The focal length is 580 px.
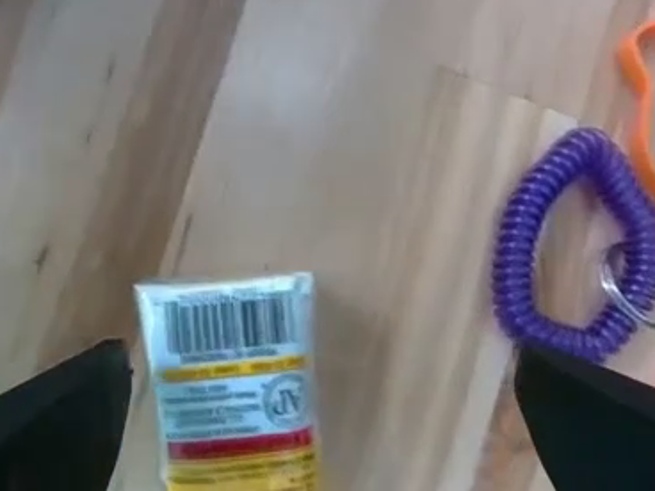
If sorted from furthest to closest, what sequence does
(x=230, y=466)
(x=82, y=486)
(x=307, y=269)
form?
(x=307, y=269) > (x=230, y=466) > (x=82, y=486)

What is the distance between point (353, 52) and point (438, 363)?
0.08m

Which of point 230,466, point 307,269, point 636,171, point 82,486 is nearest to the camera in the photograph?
point 82,486

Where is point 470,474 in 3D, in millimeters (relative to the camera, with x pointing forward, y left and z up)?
(141, -34, -56)

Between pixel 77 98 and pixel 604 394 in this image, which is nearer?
pixel 604 394

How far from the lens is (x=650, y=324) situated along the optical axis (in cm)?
14.3

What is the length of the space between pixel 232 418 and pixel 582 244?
0.317 feet

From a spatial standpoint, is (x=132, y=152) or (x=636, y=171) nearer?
(x=132, y=152)

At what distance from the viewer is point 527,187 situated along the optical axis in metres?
0.14

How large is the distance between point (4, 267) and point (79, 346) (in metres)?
0.02

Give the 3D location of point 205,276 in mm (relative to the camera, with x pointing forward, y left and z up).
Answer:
(127, 28, -7)

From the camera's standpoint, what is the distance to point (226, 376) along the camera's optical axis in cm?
11.1

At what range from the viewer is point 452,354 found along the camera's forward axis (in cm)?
14.1

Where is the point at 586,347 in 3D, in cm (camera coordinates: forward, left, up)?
(14.2, -6.1, -2.5)

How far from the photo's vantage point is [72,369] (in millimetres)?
87

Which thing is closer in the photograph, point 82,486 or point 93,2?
point 82,486

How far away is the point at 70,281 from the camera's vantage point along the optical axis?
120 millimetres

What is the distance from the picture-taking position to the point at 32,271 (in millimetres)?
119

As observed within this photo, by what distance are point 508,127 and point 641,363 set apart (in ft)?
0.23

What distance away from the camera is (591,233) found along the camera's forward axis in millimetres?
150

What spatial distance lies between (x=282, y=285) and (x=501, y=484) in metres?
0.08

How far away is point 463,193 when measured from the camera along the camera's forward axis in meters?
0.14
